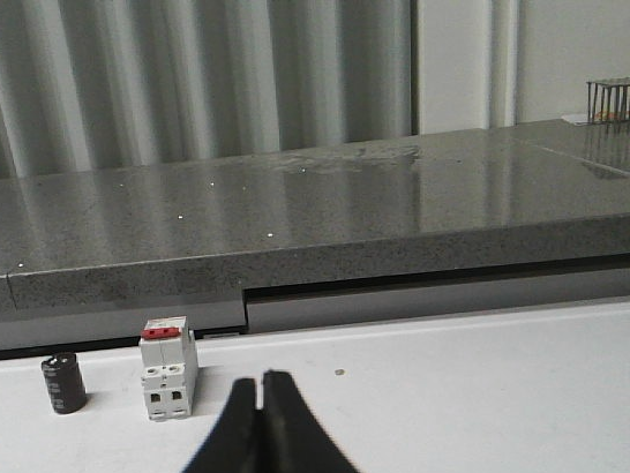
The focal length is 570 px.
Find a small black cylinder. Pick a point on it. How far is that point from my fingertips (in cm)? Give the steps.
Where the fingertips would meet: at (271, 419), depth ≈ 11.7 cm
Small black cylinder: at (61, 374), depth ≈ 48.4 cm
Ahead = object depth - fingertip depth = 48.4 - 11.7 = 36.7 cm
Right of the fingertips ≈ -16.8 cm
Down from the fingertips ≈ 6.2 cm
Total distance = √(ahead² + right² + down²) = √(36.7² + (-16.8)² + 6.2²) = 40.8 cm
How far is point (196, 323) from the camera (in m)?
0.596
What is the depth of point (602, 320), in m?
0.546
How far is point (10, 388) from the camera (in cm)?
55.1
